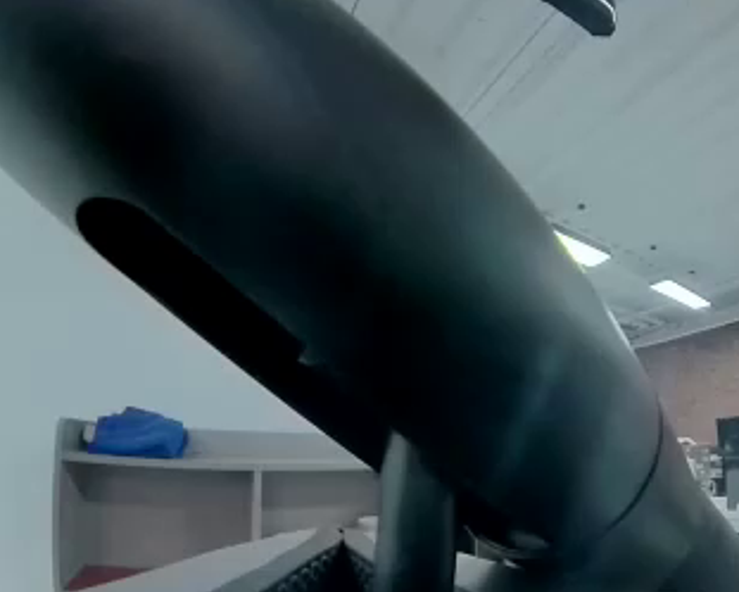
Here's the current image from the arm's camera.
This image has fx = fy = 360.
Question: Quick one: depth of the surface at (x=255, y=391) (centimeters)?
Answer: That's 66.8 centimeters.

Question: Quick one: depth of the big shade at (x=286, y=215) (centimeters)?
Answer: Around 5.2 centimeters.

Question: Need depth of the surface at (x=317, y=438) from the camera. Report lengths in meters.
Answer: Estimated at 0.658 meters.

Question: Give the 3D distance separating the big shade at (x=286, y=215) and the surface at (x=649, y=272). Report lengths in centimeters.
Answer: It's about 385.4 centimeters.

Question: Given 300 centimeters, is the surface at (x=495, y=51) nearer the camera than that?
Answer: Yes.

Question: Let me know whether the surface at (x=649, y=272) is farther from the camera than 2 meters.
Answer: Yes.

